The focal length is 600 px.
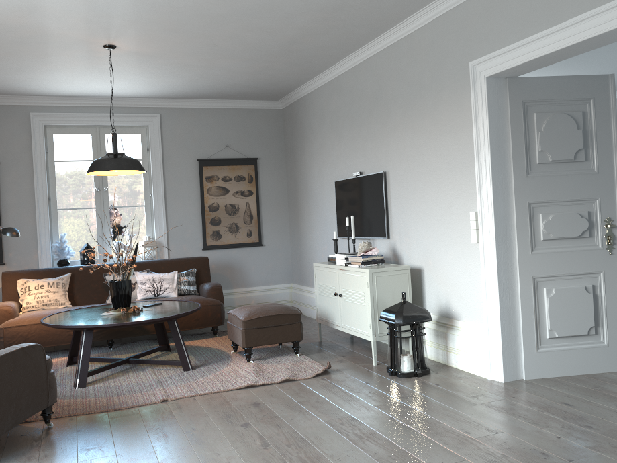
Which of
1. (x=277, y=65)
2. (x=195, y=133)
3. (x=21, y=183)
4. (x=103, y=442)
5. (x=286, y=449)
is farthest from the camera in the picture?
(x=195, y=133)

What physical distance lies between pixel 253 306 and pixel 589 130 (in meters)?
3.00

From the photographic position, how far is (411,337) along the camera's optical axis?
14.2 feet

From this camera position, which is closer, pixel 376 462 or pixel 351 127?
pixel 376 462

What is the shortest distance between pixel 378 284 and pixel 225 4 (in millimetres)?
2393

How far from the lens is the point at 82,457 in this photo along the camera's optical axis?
3135 millimetres

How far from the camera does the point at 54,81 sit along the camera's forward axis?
19.9 feet

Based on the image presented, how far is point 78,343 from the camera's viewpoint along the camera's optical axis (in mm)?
5262

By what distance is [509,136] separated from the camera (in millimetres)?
4077

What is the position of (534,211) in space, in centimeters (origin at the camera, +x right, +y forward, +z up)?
(155, 410, 14)

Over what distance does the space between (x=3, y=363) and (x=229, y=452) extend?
133 cm

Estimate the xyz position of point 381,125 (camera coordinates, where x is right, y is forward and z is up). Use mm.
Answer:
(665, 5399, 958)

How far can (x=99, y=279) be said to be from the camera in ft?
20.9

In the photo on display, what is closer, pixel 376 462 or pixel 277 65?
pixel 376 462

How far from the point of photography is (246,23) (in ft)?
15.2

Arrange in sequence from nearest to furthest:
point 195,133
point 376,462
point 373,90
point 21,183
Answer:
point 376,462, point 373,90, point 21,183, point 195,133

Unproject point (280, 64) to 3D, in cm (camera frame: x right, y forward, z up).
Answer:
(-27, 590, 167)

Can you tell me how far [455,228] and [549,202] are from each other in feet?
2.25

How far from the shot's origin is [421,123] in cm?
479

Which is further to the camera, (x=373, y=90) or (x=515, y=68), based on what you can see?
(x=373, y=90)

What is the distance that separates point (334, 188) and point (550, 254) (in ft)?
9.16

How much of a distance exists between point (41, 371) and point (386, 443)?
6.63 ft

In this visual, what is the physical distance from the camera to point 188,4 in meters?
4.16
